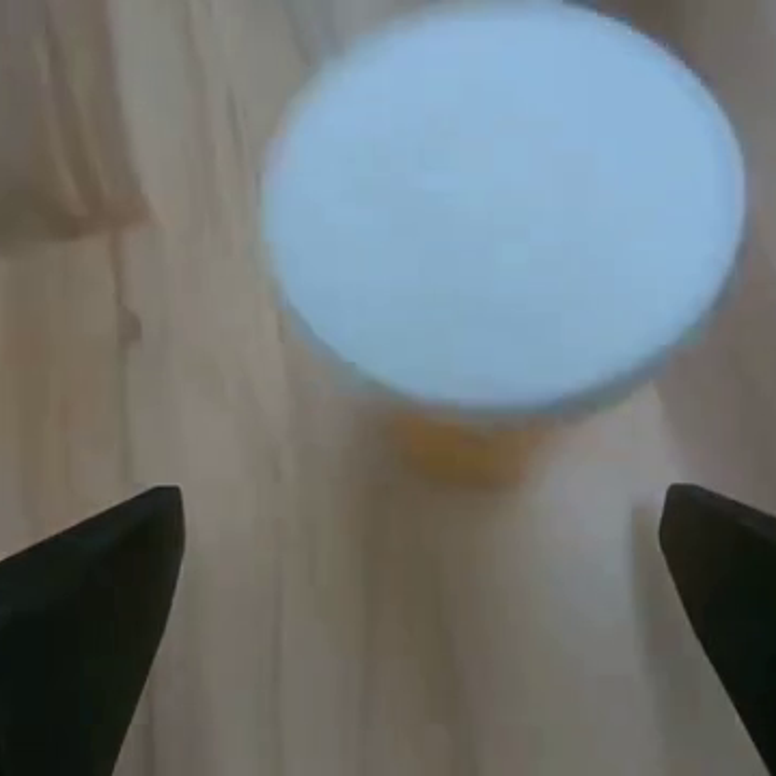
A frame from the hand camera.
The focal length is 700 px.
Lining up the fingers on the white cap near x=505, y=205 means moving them 0.00 metres right and 0.05 metres up.
